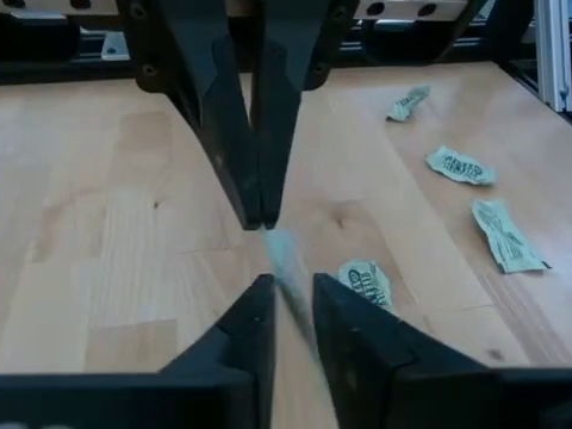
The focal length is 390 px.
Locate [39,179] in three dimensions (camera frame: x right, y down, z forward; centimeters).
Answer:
(-19.1, -2.7, 28.4)

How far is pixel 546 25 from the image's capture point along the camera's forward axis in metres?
0.412

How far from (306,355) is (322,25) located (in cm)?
15.8

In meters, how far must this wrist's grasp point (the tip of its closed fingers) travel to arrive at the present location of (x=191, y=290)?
0.134

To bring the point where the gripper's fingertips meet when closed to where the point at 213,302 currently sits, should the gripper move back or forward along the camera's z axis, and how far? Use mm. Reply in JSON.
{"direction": "forward", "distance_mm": 114}

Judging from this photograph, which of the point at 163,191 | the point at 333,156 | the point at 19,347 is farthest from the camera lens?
the point at 333,156

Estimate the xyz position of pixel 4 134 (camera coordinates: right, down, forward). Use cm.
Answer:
(-24.9, -7.1, 31.9)

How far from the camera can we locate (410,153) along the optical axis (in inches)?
13.42

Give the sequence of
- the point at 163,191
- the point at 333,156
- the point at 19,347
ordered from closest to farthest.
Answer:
the point at 19,347 < the point at 163,191 < the point at 333,156

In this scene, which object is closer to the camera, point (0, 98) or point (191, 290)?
point (191, 290)

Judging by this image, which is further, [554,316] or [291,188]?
[291,188]

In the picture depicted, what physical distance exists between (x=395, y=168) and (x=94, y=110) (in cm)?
28.0

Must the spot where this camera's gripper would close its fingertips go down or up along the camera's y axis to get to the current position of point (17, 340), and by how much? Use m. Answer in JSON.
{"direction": "down", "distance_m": 0.048}

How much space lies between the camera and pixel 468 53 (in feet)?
1.557

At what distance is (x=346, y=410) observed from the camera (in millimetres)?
80

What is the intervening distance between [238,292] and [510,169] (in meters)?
0.252

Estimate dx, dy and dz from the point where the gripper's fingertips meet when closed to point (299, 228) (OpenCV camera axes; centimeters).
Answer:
(0.8, -1.1, 16.1)

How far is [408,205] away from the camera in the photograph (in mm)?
294

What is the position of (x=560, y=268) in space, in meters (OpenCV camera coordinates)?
(0.177, 0.035, 0.262)

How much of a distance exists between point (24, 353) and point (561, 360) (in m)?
0.287

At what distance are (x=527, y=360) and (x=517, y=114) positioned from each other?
0.272m

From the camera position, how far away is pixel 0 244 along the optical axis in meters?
0.239

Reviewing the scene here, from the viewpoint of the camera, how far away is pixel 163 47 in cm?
12.4

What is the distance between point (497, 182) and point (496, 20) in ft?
0.808

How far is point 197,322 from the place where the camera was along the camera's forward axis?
0.702 feet

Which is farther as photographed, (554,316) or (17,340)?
(554,316)

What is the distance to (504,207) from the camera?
0.298 meters
